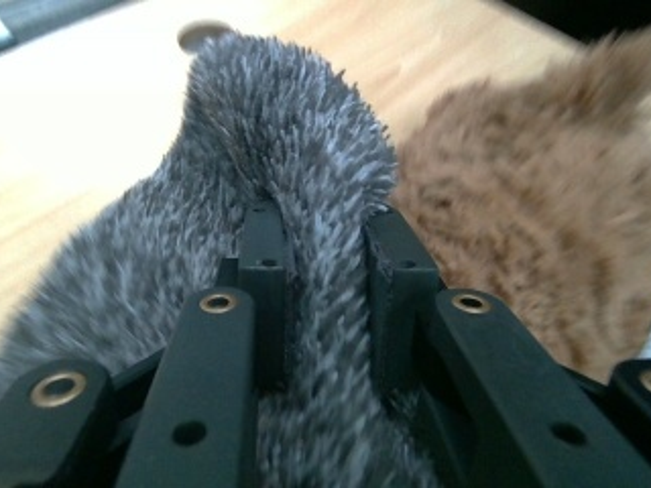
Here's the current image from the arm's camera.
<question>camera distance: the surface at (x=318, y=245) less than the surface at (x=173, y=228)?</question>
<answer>Yes.</answer>
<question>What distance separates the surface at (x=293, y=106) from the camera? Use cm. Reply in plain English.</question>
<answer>The range from the camera to the surface at (x=293, y=106) is 12.1 centimeters.</answer>
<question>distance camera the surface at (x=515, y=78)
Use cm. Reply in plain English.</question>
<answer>From where the picture was taken, the surface at (x=515, y=78) is about 38.4 centimeters away.</answer>
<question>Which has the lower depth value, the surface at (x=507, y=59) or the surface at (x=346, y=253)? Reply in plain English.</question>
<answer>Between the surface at (x=507, y=59) and the surface at (x=346, y=253), the one more in the foreground is the surface at (x=346, y=253).</answer>
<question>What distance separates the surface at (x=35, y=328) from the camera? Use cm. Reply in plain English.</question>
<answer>The image puts the surface at (x=35, y=328) at a depth of 10.6 centimeters.</answer>
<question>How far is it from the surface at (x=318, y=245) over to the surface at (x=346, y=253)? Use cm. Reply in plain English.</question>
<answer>The distance separating the surface at (x=318, y=245) and the surface at (x=346, y=253) is roughly 0.6 centimeters.</answer>
